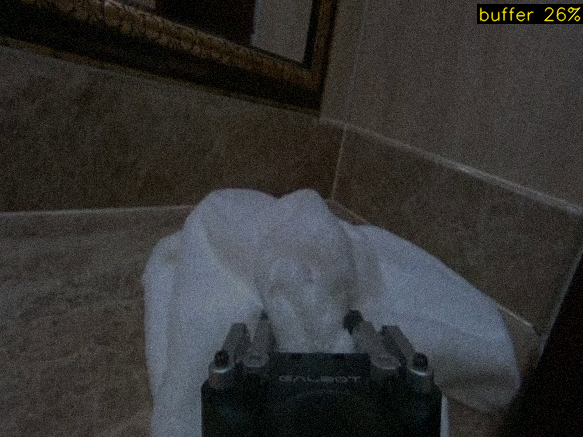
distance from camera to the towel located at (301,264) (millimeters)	179
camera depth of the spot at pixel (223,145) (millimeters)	402
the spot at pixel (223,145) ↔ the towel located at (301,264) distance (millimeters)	264
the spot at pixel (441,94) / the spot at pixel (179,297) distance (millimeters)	425
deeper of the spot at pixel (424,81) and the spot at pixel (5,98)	spot at pixel (424,81)
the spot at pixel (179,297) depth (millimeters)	184
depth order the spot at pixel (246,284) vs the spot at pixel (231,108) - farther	spot at pixel (231,108)
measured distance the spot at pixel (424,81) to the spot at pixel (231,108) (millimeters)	296
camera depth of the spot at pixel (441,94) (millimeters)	438
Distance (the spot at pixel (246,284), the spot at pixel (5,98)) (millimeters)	259
